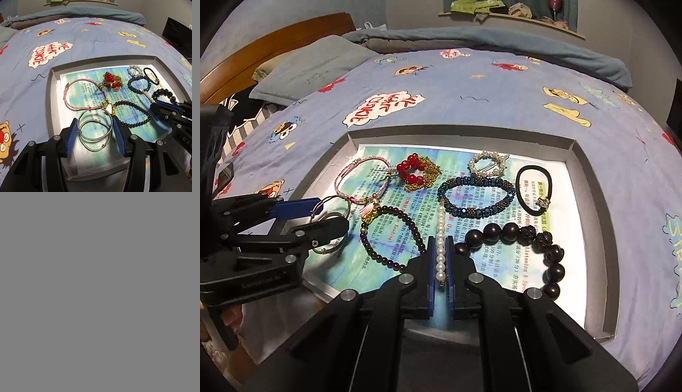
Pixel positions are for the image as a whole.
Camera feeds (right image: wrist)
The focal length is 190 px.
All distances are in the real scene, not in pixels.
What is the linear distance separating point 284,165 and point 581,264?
45.2cm

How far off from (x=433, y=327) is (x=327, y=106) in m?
0.53

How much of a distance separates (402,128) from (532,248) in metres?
0.19

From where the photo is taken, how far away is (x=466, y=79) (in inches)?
15.70

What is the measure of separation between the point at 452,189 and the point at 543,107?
0.868 feet

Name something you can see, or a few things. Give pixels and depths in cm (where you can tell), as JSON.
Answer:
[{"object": "small purple bead bracelet", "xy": [393, 235]}, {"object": "black hair tie", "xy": [533, 190]}, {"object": "pearl hair clip", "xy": [488, 165], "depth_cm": 18.6}, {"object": "shallow gray tray", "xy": [595, 193], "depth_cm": 11.8}, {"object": "blue bead bracelet", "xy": [475, 196]}, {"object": "large dark bead bracelet", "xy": [528, 241]}]

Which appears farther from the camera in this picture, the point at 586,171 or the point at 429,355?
the point at 586,171

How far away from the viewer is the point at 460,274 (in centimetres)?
8.4

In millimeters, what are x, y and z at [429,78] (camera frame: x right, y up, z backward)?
(-26, 321, -425)

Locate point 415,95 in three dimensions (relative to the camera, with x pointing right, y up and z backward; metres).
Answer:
(-0.049, 0.217, -0.348)

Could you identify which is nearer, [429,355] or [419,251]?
[429,355]

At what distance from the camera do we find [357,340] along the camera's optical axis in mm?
50

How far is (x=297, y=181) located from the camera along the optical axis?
22.0 cm

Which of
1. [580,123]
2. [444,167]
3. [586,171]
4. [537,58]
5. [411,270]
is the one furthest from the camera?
[537,58]

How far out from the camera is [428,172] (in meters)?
0.19

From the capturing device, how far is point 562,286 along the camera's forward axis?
0.336ft

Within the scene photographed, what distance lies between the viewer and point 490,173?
17.8 centimetres

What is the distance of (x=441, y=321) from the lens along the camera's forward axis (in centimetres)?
10.1
